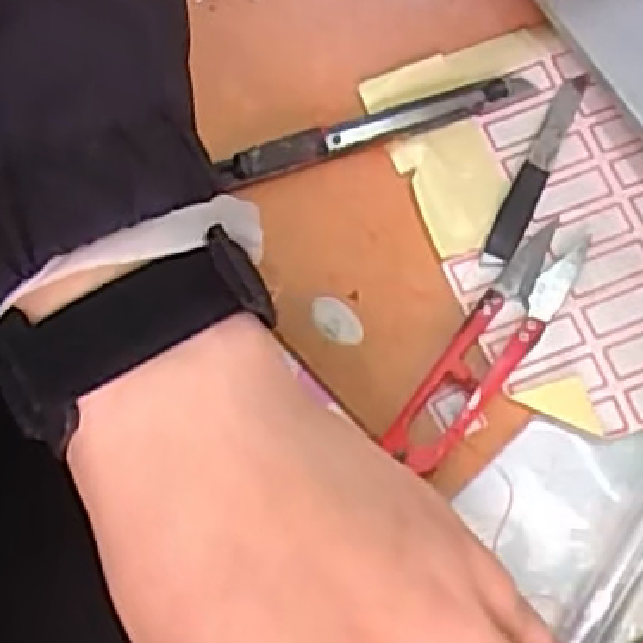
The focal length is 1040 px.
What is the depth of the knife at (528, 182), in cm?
36.5
